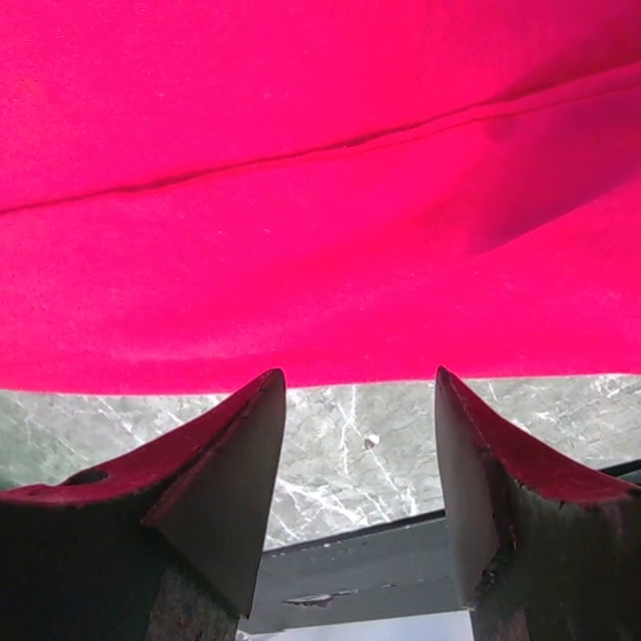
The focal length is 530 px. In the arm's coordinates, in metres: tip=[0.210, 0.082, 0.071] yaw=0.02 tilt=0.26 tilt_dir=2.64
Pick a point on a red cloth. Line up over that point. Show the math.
Red cloth: pixel (200, 194)
Where the gripper would land: (401, 259)
Error right in the picture ≈ -0.075 m
Error up in the picture ≈ 0.019 m
Picture right, in the arm's axes = (cos(yaw), sin(yaw)) = (cos(0.02), sin(0.02)) = (1.000, 0.020)
Picture up, in the arm's axes = (-sin(yaw), cos(yaw)) = (-0.020, 1.000)
Move = error right × picture right + error up × picture up = -0.075 × (1.000, 0.020) + 0.019 × (-0.020, 1.000) = (-0.075, 0.017) m
Target = tip + move = (0.210, 0.082) + (-0.075, 0.017) = (0.135, 0.099) m
Distance to move = √((-0.075)² + 0.017²) = 0.077 m
Lined up to begin with (within 0.02 m)? 0.077 ≥ 0.02, so no
